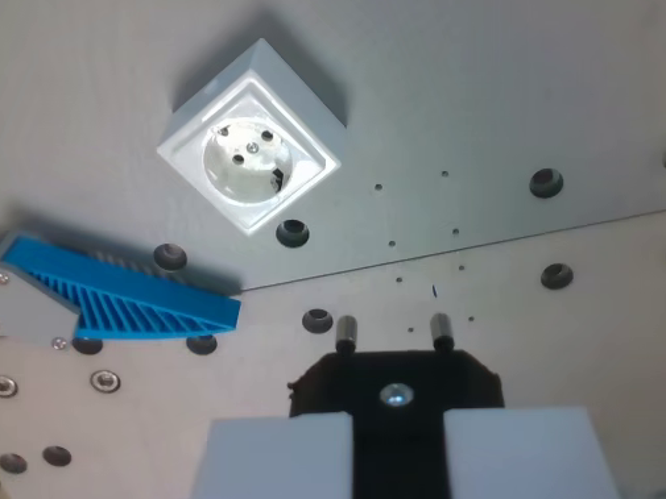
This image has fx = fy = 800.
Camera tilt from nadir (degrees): 32
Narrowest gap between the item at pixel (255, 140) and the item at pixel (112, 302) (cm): 7.0
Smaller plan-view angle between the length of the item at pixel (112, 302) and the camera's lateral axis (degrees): 19
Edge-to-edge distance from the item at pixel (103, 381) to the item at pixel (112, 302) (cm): 6.1
